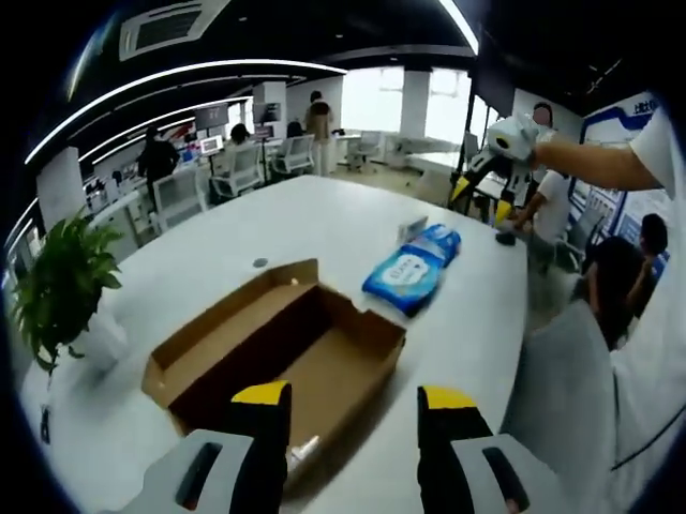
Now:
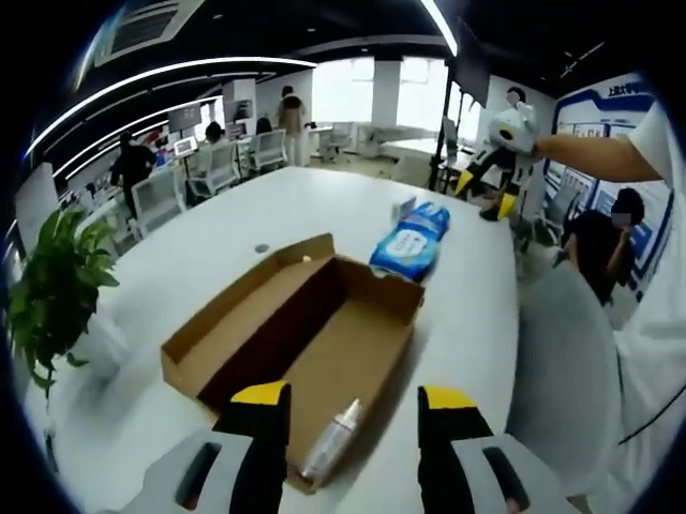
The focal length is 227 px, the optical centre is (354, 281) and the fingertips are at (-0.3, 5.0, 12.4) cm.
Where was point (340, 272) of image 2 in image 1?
[323, 300]
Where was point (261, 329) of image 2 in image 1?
[237, 349]
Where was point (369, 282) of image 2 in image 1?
[350, 314]
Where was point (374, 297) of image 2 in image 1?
[354, 330]
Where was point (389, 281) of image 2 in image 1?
[369, 316]
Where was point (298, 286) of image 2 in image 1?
[279, 310]
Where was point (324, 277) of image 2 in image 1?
[306, 304]
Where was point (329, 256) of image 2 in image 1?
[313, 283]
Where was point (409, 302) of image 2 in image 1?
[388, 340]
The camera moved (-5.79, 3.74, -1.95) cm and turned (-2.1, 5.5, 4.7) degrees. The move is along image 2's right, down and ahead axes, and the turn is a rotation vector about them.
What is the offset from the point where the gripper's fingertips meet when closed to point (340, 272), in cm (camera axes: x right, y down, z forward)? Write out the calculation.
In image 1: (323, 300)
Lens distortion: small
Corrected for the turn = (323, 300) rotated by (2.1, -5.5, -4.7) degrees = (302, 295)
Disparity in x = 302 - 340 = -38 px
Pixels from centre = 302 - 354 = -52 px
Depth = (focal length * move right - pixels from centre * move ahead) / disparity = (227 * (-5.79) - (-52) * (-1.95)) / (-38) = (-1314.33 - 101.4) / (-38) = -1415.73 / (-38) = 37.3 cm
Right of the camera = (x - centre x) * depth / focal length = (340 - 354) * 37.3 / 227 = -2.3 cm
Down from the camera = (y - centre y) * depth / focal length = (272 - 281) * 37.3 / 227 = -1.5 cm
From the fingertips = (right, down, depth) - fingertips = (-2.3, -1.5, 37.3) - (-0.3, 5.0, 12.4) = (-2.0, -6.5, 24.9) cm
Between the fingers? no
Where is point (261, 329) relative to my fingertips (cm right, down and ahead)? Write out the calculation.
In image 1: (237, 349)
Lens distortion: too large to triangulate
Depth: about 25.7 cm
Right of the camera: about -11.4 cm
Down from the camera: about 5.8 cm
From the fingertips = (right, down, depth) - fingertips = (-11.4, 5.8, 25.7) - (-0.3, 5.0, 12.4) = (-11.1, 0.8, 13.3) cm
Between the fingers? no
